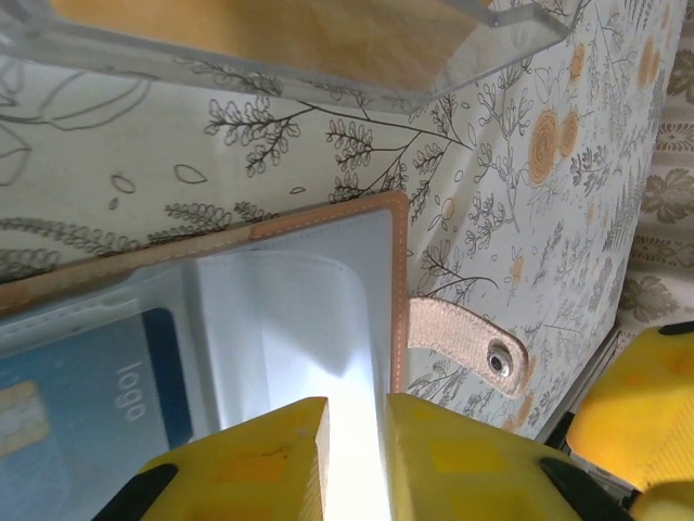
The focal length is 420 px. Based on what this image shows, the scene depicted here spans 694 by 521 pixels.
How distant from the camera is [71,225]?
7.3cm

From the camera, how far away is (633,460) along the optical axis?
9.6cm

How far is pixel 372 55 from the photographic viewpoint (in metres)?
0.099

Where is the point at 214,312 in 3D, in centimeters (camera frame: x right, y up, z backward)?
(-2.9, -1.1, -8.9)

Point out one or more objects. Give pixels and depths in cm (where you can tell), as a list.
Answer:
- clear tray (325, 49)
- blue-teal card (98, 396): 7.2 cm
- card holder (293, 293): 10.7 cm

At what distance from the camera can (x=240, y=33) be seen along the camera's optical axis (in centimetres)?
7.6

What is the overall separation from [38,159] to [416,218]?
113 millimetres

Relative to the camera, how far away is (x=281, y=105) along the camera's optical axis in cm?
9.9

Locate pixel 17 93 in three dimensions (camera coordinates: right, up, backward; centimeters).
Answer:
(-5.1, 2.6, -6.4)

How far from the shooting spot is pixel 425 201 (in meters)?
0.154

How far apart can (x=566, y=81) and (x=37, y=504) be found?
0.893 feet

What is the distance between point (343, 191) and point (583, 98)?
21.6cm

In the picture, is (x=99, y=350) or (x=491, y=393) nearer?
(x=99, y=350)

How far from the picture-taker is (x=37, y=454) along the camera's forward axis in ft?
0.220

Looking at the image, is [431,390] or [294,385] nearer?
[294,385]

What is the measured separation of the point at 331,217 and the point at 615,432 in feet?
0.279

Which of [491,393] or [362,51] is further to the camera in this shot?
[491,393]

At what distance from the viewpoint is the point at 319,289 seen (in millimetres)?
114
